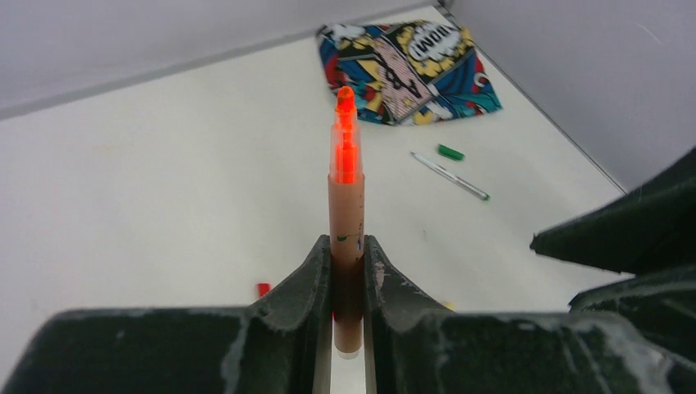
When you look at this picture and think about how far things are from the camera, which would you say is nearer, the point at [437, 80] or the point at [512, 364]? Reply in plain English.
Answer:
Comparing how far the point at [437, 80] and the point at [512, 364] are from the camera, the nearer is the point at [512, 364].
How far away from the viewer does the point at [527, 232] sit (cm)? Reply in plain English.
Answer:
In this image, the depth of the point at [527, 232] is roughly 51.5 cm.
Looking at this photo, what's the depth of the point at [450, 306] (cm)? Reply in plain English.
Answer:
From where the picture was taken, the point at [450, 306] is about 43.5 cm away.
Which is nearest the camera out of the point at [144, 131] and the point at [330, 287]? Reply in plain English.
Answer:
Checking the point at [144, 131] against the point at [330, 287], the one with less depth is the point at [330, 287].
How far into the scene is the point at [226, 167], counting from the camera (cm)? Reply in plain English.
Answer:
From where the picture was taken, the point at [226, 167] is about 46.1 cm away.
